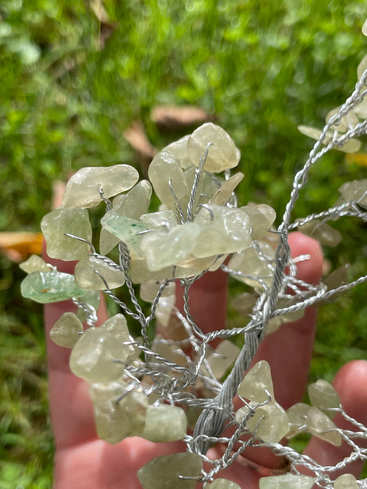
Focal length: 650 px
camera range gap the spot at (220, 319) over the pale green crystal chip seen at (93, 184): 0.062 metres.
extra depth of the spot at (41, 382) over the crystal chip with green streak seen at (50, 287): 0.074 metres.
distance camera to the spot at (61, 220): 0.164 metres.
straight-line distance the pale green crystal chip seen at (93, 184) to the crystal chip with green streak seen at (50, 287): 0.031 metres.
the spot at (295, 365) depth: 0.215 metres.
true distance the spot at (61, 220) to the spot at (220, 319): 0.079 metres.
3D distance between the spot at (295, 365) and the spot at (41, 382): 0.096 metres.
